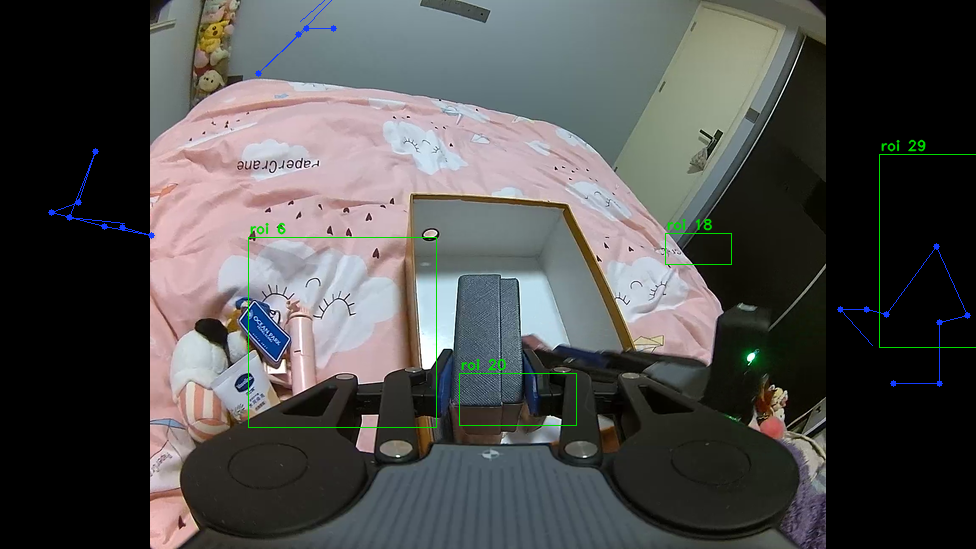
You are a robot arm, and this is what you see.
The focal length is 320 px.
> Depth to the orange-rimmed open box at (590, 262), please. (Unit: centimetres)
38.7 centimetres
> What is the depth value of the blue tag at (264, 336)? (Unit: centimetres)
25.4 centimetres
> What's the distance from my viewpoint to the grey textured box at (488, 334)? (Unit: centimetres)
15.0 centimetres
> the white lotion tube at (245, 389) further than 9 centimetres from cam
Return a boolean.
true
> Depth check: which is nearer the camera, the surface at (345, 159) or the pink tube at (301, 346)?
the pink tube at (301, 346)
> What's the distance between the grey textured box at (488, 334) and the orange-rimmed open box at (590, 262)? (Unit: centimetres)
27.4 centimetres
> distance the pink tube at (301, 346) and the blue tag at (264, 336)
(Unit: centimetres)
4.5 centimetres
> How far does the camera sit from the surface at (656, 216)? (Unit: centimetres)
208.7 centimetres
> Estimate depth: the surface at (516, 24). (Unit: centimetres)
149.2 centimetres
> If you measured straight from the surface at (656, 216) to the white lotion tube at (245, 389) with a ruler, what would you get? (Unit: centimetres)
244.9 centimetres
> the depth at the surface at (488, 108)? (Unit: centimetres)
190.0 centimetres
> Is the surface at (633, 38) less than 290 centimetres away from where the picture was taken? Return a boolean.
true
